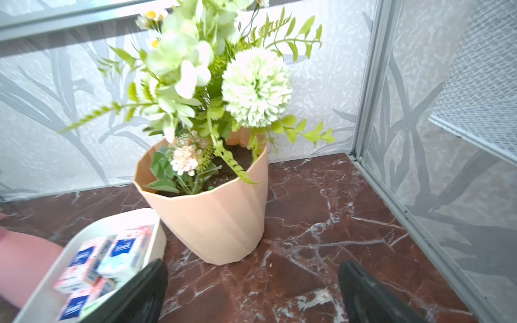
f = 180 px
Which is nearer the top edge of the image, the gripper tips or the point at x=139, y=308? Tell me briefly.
The gripper tips are closer to the top edge than the point at x=139, y=308.
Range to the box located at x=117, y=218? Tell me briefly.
Close to 36.8 cm.
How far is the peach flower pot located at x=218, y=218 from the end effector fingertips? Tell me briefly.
14.2 cm in a straight line.
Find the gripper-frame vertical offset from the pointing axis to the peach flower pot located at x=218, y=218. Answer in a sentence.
The gripper's vertical error to the peach flower pot located at x=218, y=218, expressed in its own frame, is 7.4 cm down.
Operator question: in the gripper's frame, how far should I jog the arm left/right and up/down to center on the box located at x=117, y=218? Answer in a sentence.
The alignment correction needed for the box located at x=117, y=218 in the tool frame is 27.5 cm to the left and 17.2 cm down.
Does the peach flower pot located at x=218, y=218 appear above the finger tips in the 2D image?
Yes.
